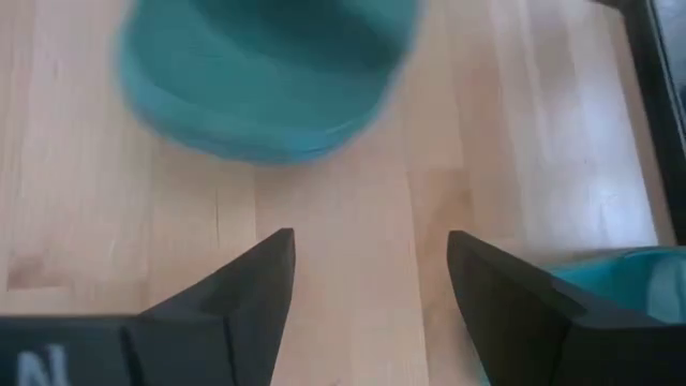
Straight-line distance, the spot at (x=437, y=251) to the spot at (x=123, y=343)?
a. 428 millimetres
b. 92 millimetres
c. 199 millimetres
c
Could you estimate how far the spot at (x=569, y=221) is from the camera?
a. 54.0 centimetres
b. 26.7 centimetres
b
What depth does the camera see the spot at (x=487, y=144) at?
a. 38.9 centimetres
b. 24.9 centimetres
b
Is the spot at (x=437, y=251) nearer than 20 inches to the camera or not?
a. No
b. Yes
b
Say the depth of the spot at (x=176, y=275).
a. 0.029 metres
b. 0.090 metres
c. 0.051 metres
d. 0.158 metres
d
